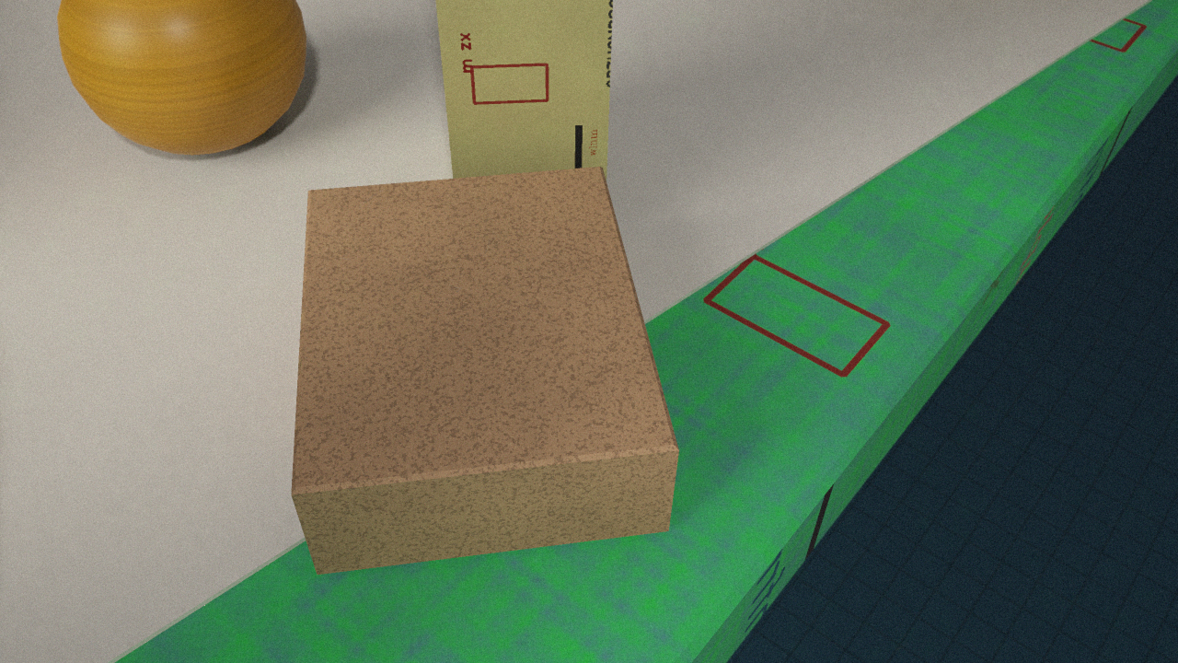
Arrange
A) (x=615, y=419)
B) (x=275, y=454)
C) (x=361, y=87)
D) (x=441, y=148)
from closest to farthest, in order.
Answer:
(x=615, y=419) → (x=275, y=454) → (x=441, y=148) → (x=361, y=87)

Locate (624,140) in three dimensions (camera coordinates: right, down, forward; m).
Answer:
(0.010, -0.053, 0.287)

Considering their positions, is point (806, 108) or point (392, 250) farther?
point (806, 108)

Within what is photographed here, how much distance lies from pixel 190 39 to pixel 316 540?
5.09 inches

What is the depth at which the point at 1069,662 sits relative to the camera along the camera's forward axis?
3.762ft

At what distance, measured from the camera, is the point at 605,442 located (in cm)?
17.9

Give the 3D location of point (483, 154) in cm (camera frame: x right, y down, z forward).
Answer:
(-2.5, -4.1, 24.0)

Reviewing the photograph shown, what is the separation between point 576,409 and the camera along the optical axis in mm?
184

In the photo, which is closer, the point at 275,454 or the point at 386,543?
the point at 386,543

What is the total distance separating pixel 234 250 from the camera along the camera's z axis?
0.253m

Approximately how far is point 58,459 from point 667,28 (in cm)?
21.8

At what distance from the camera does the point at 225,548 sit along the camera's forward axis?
0.194 meters

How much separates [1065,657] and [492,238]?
115.0cm

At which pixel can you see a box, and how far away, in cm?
(473, 373), 19.0 cm

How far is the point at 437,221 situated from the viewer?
220 millimetres

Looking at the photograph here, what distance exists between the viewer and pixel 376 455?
17.6 cm

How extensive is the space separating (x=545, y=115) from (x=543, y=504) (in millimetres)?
94

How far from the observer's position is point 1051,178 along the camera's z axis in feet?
0.920
